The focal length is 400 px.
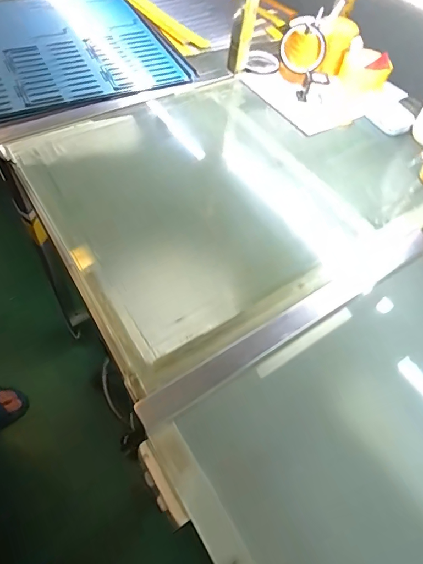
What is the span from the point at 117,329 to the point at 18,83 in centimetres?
55.1

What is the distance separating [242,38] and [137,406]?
0.713 metres

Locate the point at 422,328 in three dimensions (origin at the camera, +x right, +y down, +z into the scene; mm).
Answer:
(413, 76, 801)

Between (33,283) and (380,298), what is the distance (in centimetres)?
119.9

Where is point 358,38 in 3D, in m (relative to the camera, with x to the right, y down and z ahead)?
(0.305, -0.524, 0.780)

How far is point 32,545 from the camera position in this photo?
1.108 meters

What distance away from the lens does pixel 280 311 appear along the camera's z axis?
516mm

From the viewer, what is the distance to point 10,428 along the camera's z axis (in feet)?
4.278

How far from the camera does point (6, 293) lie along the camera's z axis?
1453mm

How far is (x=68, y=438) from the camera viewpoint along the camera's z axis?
127.6 centimetres

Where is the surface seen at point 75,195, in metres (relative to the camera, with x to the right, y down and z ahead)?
(-0.218, -0.149, 0.615)

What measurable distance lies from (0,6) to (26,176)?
580 mm

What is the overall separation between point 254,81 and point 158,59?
0.214 meters

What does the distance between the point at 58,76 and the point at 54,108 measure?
99 mm

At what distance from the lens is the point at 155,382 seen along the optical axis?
45.6 cm

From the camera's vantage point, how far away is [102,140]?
66.0cm

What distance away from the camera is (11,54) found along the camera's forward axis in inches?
29.88

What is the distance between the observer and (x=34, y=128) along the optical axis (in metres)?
0.654
